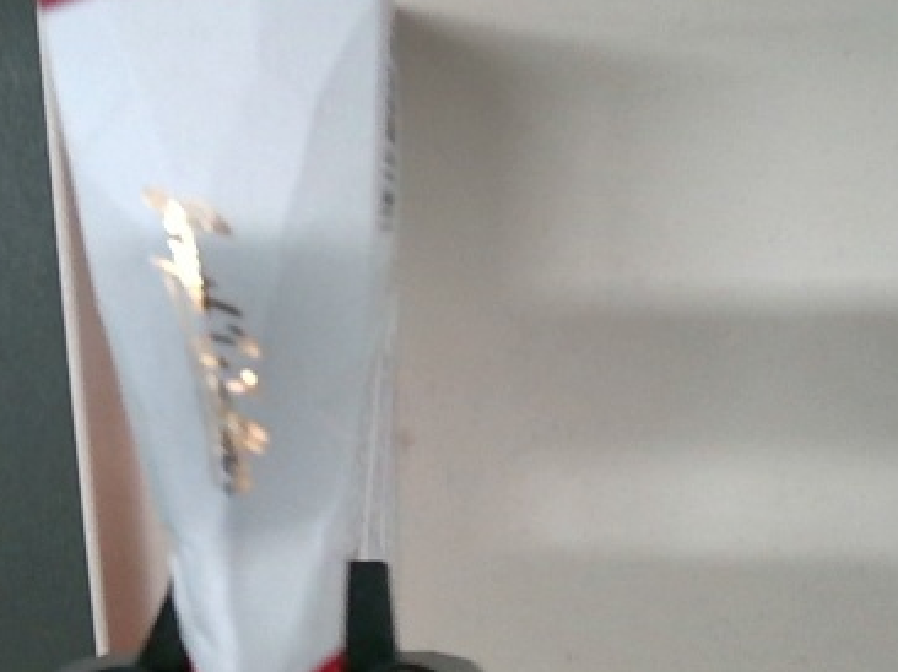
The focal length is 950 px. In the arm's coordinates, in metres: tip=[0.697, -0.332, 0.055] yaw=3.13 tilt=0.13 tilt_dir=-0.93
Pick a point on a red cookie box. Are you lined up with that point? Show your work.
Red cookie box: pixel (226, 263)
Going straight down, the gripper lands at: (272, 604)
Offset right in the image ≈ 0.007 m, after correcting for the viewing angle (in raw pixels, the point is left of the landing spot)
Offset up in the image ≈ 0.060 m
Image right, in the arm's axes = (cos(yaw), sin(yaw)) = (cos(3.13), sin(3.13)) = (-1.000, 0.012)
Image up, in the arm's axes = (-sin(yaw), cos(yaw)) = (-0.012, -1.000)
Move = offset right × image right + offset up × image up = 0.007 × (-1.000, 0.012) + 0.060 × (-0.012, -1.000) = (-0.008, -0.060) m
Target = tip + move = (0.697, -0.332) + (-0.008, -0.060) = (0.689, -0.392) m
Distance to move = √((-0.008)² + (-0.060)²) = 0.061 m
Lined up (within 0.02 m)? 0.061 ≥ 0.02, so no
